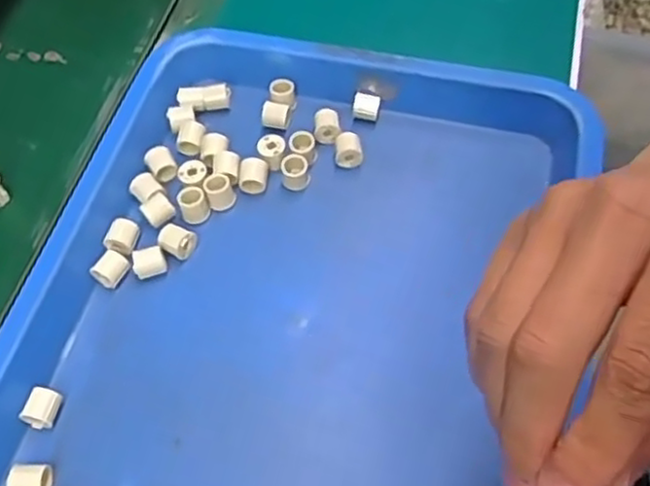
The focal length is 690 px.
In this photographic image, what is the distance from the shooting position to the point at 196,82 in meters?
0.558

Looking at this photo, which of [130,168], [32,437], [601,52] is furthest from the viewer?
[601,52]

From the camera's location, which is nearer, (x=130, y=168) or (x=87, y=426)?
(x=87, y=426)

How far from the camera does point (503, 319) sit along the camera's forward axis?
207 millimetres

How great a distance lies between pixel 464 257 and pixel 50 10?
1.456 feet

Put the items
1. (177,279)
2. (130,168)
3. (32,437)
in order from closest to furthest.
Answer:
(32,437) → (177,279) → (130,168)

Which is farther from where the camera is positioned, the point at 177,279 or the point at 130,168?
the point at 130,168

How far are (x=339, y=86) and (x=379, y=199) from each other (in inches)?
4.05

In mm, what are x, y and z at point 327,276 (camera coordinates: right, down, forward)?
(2, 23, 473)

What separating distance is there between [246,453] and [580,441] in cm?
26.4

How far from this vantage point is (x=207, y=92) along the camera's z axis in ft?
1.762

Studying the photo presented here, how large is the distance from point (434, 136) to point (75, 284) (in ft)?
0.923

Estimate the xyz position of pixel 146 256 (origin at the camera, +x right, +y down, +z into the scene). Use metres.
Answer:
(-0.119, 0.009, 0.462)

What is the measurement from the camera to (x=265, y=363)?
0.439m

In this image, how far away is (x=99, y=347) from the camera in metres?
0.446

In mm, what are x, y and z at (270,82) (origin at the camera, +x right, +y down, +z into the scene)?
(-43, -127, 547)

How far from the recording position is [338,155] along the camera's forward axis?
50.9 cm

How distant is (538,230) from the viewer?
0.722 feet

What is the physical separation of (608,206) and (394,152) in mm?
332

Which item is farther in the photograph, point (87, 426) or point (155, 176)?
point (155, 176)

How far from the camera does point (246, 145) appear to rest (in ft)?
1.683

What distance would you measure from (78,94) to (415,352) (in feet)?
1.167

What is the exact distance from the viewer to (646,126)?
119.0 cm
